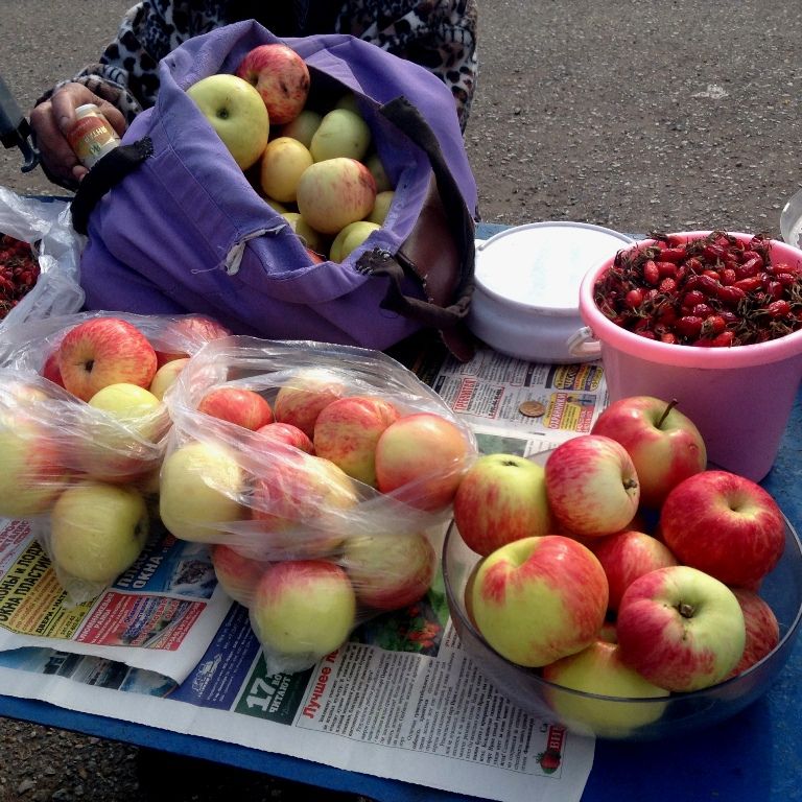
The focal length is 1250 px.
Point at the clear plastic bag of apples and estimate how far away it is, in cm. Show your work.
Location: (309, 485)
Edges: (240, 337), (372, 616)
Apparent size = sqrt((372 - 240)^2 + (616 - 337)^2) = 309 px
Real size ≈ 20.5 cm
Distance = focal length * real size / apparent size = 1250 * 20.5 / 309 = 82.9 cm
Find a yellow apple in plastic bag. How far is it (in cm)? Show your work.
Location: (98, 529)
Edges: (63, 569), (135, 489)
Apparent size = sqrt((135 - 63)^2 + (569 - 489)^2) = 108 px
Real size ≈ 7.5 cm
Distance = focal length * real size / apparent size = 1250 * 7.5 / 108 = 86.8 cm
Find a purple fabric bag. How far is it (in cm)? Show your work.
Location: (252, 243)
Edges: (73, 206), (474, 212)
Apparent size = sqrt((474 - 73)^2 + (212 - 206)^2) = 401 px
Real size ≈ 33.5 cm
Distance = focal length * real size / apparent size = 1250 * 33.5 / 401 = 104.4 cm
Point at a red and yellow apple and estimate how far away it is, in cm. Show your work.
Location: (539, 598)
Edges: (474, 619), (606, 578)
Apparent size = sqrt((606 - 474)^2 + (619 - 578)^2) = 138 px
Real size ≈ 8.0 cm
Distance = focal length * real size / apparent size = 1250 * 8.0 / 138 = 72.5 cm
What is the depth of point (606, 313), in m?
0.872
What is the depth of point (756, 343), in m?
0.822
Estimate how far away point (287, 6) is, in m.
1.363
